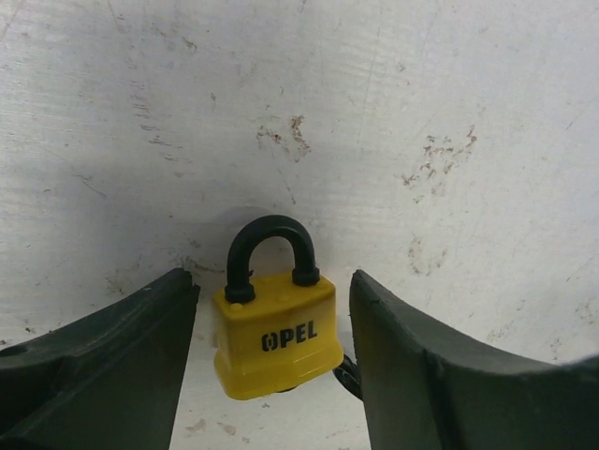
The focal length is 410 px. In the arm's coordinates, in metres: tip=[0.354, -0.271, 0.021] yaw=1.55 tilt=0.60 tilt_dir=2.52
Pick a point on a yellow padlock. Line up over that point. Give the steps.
Yellow padlock: at (279, 347)
Where the gripper would land: (267, 276)
Gap right in the image ≈ -0.002 m
Gap up in the image ≈ -0.019 m
Image right, in the arm's axes = (cos(yaw), sin(yaw)) = (cos(1.55), sin(1.55)) = (0.021, 1.000)
Image up, in the arm's axes = (-sin(yaw), cos(yaw)) = (-1.000, 0.021)
Move = gap right * image right + gap up * image up = -0.002 * (0.021, 1.000) + (-0.019) * (-1.000, 0.021) = (0.019, -0.002) m
Goal = tip + move = (0.354, -0.271) + (0.019, -0.002) = (0.373, -0.273) m
Distance to move = sqrt(0.019^2 + (-0.002)^2) = 0.019 m
Lined up already (within 0.02 m)? 0.019 < 0.02, so yes
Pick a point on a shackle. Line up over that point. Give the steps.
Shackle: at (270, 225)
Where the gripper would land: (267, 276)
Gap right in the image ≈ 0.002 m
Gap up in the image ≈ 0.020 m
Image right, in the arm's axes = (cos(yaw), sin(yaw)) = (cos(1.55), sin(1.55)) = (0.021, 1.000)
Image up, in the arm's axes = (-sin(yaw), cos(yaw)) = (-1.000, 0.021)
Move = gap right * image right + gap up * image up = 0.002 * (0.021, 1.000) + 0.020 * (-1.000, 0.021) = (-0.020, 0.002) m
Goal = tip + move = (0.354, -0.271) + (-0.020, 0.002) = (0.334, -0.269) m
Distance to move = sqrt((-0.020)^2 + 0.002^2) = 0.02010 m
Lined up already (within 0.02 m)? 0.02010 >= 0.02, so no
